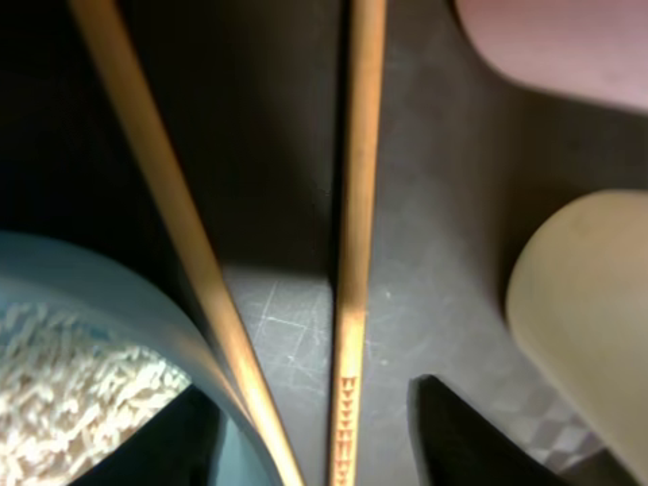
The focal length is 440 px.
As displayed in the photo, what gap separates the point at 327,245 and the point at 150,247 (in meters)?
0.043

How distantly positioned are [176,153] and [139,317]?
0.120 ft

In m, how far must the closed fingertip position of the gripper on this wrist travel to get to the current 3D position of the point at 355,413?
0.041

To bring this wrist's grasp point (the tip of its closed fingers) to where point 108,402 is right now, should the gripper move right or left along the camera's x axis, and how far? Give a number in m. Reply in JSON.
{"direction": "left", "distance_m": 0.046}

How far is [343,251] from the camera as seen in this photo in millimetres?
114

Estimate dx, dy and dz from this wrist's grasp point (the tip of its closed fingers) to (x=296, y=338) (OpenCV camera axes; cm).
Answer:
(-0.4, -0.8, 2.5)

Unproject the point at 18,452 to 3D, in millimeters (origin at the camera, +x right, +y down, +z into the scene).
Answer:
(-69, 48, 96)

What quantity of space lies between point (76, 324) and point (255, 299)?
41 mm

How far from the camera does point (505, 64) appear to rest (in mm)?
100

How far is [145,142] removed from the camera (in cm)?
9.3

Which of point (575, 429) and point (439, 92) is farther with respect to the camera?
point (575, 429)

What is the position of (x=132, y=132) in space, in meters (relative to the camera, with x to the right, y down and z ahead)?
(-0.041, -0.024, 0.092)

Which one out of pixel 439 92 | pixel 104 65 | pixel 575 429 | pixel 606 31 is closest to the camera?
pixel 606 31

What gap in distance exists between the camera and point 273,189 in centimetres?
10.5

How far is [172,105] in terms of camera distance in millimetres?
94

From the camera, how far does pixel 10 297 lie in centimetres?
8.6

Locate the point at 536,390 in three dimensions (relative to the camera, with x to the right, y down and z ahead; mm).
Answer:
(73, 51, 153)

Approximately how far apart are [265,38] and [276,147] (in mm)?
23

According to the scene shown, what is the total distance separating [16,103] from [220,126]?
4.0 centimetres

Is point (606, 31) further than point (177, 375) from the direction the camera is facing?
No

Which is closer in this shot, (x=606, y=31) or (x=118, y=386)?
(x=606, y=31)

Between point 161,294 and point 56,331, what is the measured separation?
0.023 m

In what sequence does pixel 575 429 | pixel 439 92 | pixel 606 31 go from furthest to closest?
pixel 575 429, pixel 439 92, pixel 606 31

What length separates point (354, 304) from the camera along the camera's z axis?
4.69 inches

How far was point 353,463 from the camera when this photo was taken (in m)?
0.139

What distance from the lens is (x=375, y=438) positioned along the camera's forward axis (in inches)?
5.51

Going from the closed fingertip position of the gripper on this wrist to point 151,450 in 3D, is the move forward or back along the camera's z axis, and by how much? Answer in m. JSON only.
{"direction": "back", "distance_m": 0.034}
